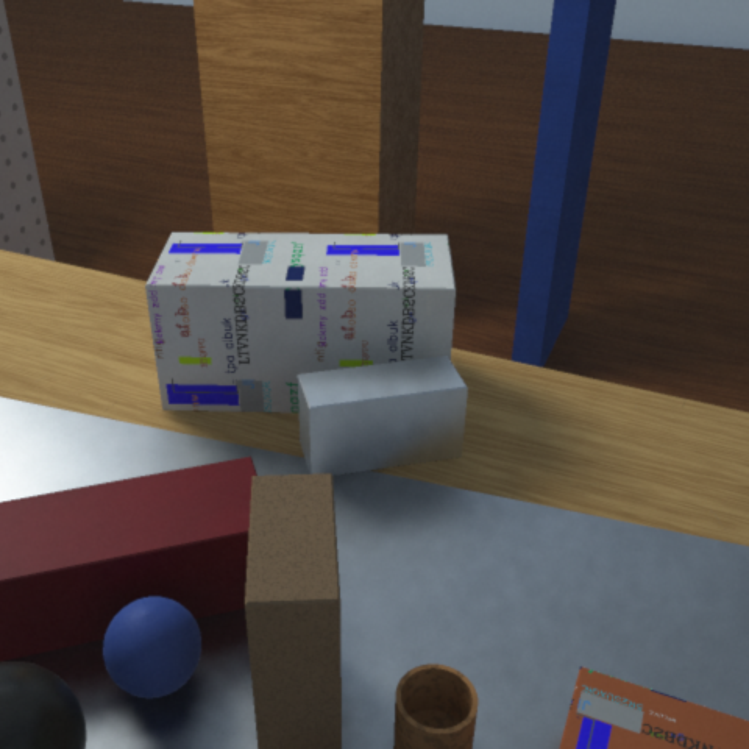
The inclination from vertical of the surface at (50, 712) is 43 degrees.
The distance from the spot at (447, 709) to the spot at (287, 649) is 9 cm.
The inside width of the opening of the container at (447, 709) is 3 cm.
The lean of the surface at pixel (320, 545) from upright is 90 degrees.
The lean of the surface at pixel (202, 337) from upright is 0 degrees.
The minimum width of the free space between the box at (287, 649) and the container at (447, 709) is 2 cm.
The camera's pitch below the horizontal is 33 degrees.
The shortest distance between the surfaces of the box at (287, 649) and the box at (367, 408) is 12 cm.
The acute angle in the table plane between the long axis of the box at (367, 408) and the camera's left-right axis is 15 degrees.
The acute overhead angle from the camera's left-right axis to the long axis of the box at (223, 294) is 1 degree.
